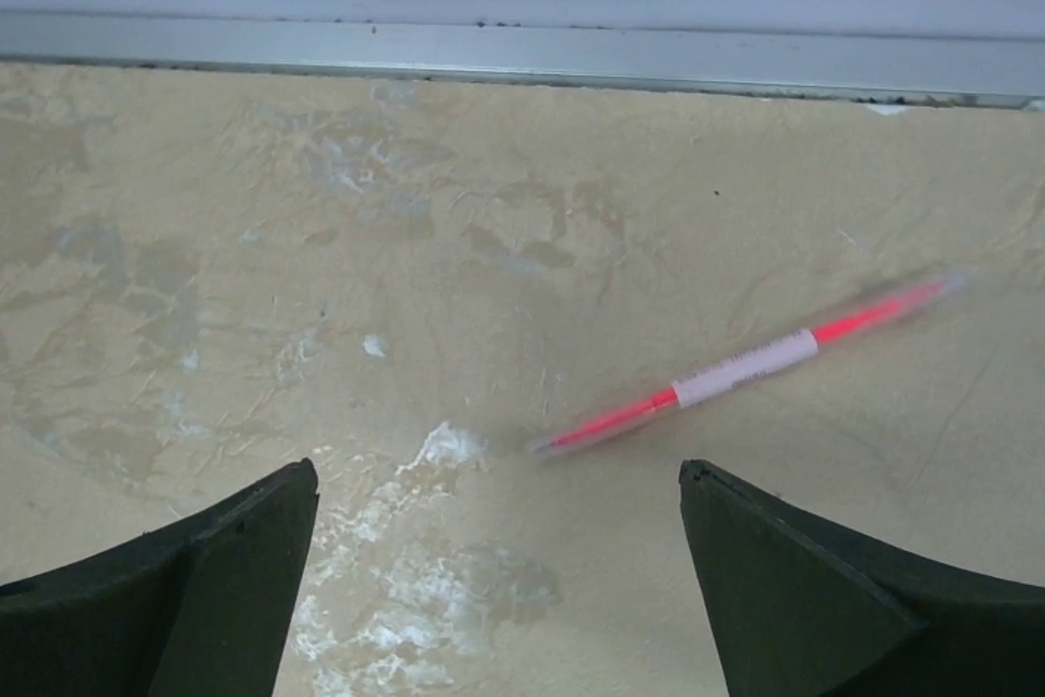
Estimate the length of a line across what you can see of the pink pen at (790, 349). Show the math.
Real size ≈ 15.7 cm
Opposite edges: (535, 453), (966, 278)
Size in pixels = √((966 − 535)² + (453 − 278)²) = 465 px
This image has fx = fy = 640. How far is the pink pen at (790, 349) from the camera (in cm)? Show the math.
Distance from the camera = focal length × real size ÷ size in pixels = 640 × 15.7 ÷ 465 = 21.6 cm
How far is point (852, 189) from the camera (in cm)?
22.4
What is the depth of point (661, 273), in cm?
22.9
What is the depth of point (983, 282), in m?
0.212
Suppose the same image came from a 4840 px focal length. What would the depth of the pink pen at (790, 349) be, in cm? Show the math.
Distance from the camera = focal length × real size ÷ size in pixels = 4840 × 15.7 ÷ 465 = 163.4 cm
